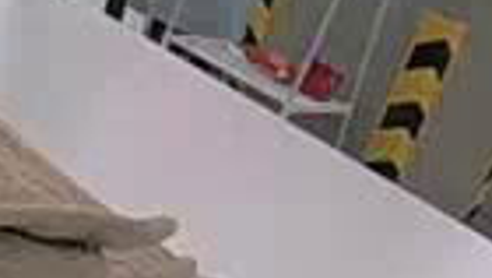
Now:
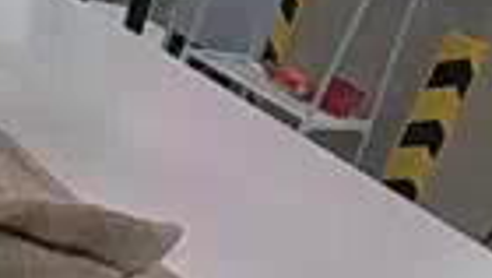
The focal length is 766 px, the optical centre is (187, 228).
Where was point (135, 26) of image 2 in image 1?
[115, 12]
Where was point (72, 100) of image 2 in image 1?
[55, 86]
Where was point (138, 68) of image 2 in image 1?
[120, 54]
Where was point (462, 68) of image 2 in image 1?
[440, 50]
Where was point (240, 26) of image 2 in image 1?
[220, 11]
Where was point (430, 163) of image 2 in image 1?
[411, 144]
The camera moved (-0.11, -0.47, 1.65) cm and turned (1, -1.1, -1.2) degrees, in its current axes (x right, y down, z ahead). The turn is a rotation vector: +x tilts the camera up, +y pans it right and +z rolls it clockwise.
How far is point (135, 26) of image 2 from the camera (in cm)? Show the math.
Match in image 1: (115, 12)
Lens distortion: small
Without the rotation = (115, 12) rotated by (-1, 1.1, 1.2) degrees = (134, 25)
Parallax in x = 134 - 135 = -1 px, too small to triangulate
Depth by eye ≈ 240.1 cm
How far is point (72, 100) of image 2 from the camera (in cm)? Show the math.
Match in image 1: (55, 86)
Lens distortion: small
Without the rotation = (55, 86) rotated by (-1, 1.1, 1.2) degrees = (73, 98)
Parallax in y = 98 - 100 = -2 px, too small to triangulate
Depth by eye ≈ 50.2 cm
